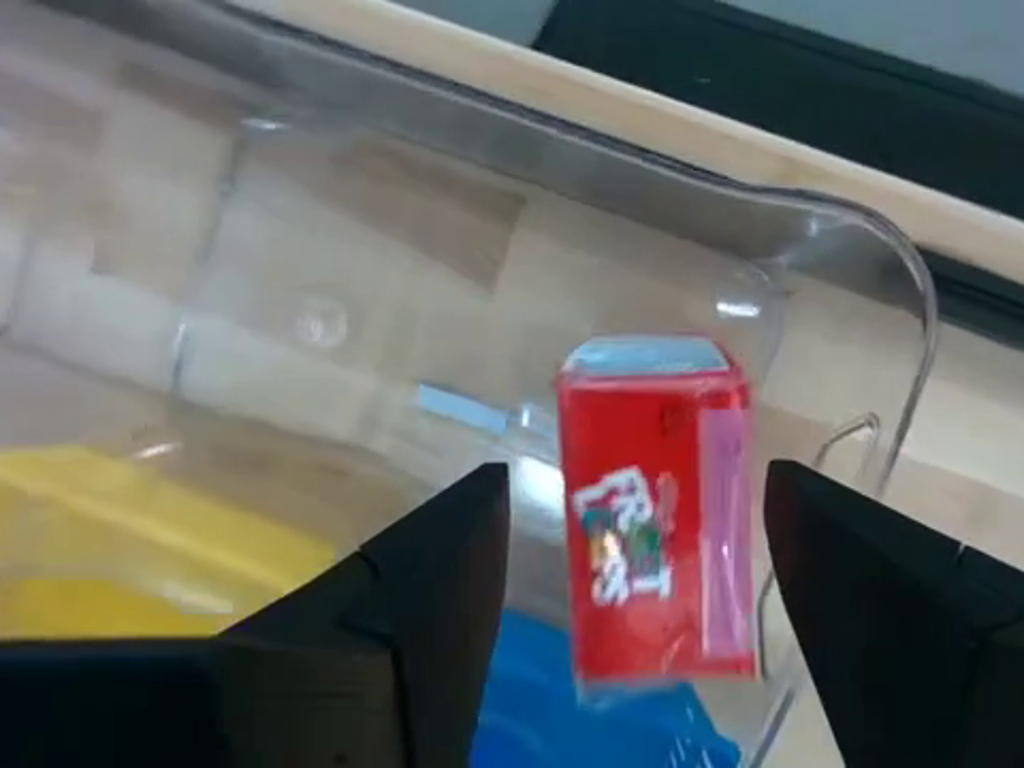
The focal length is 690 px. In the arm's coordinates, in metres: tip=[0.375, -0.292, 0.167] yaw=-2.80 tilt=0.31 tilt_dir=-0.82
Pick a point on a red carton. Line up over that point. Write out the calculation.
Red carton: pixel (649, 387)
Spot straight below the gripper: (657, 461)
Error right in the image ~ -0.002 m
Error up in the image ~ 0.016 m
Image right, in the arm's axes = (cos(yaw), sin(yaw)) = (cos(-2.80), sin(-2.80)) = (-0.942, -0.335)
Image up, in the arm's axes = (-sin(yaw), cos(yaw)) = (0.335, -0.942)
Move = error right * image right + error up * image up = -0.002 * (-0.942, -0.335) + 0.016 * (0.335, -0.942) = (0.007, -0.014) m
New position = tip + move = (0.375, -0.292) + (0.007, -0.014) = (0.382, -0.306) m
Distance to move = sqrt(0.007**2 + (-0.014)**2) = 0.016 m
Lined up already (within 0.02 m)? 0.016 < 0.02, so yes
